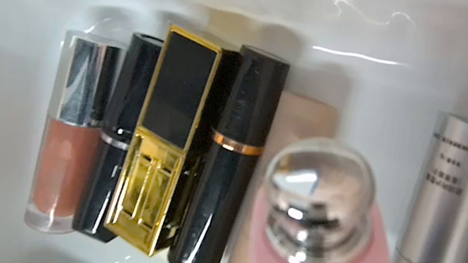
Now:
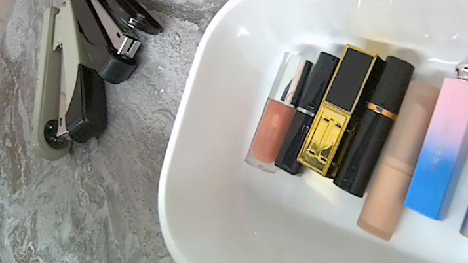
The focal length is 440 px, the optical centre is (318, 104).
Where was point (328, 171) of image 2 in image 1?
[158, 240]
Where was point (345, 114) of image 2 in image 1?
[176, 152]
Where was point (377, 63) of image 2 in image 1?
[224, 62]
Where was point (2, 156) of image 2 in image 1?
out of view
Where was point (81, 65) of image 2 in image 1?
out of view
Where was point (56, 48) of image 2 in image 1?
out of view
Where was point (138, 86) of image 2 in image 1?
out of view
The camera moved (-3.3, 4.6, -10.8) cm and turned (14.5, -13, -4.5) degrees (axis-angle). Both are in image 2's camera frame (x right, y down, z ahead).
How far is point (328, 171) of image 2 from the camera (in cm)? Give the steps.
In image 1: (158, 240)
Lens distortion: small, but non-square pixels can throw off triangulation
Depth ~ 26.1 cm
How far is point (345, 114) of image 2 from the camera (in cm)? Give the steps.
In image 1: (176, 152)
Lens distortion: small
Without the rotation = (176, 152) rotated by (-14.5, 13, 4.5) degrees = (268, 258)
Shift in y = 258 - 114 = 144 px
Pixels from centre = 258 - 104 = 154 px
Depth = (focal length * move down - pixels from centre * move ahead) / shift = (440 * 4.6 - 154 * (-10.8)) / 144 = (2024 - (-1663.2)) / 144 = 3687.2 / 144 = 25.6 cm
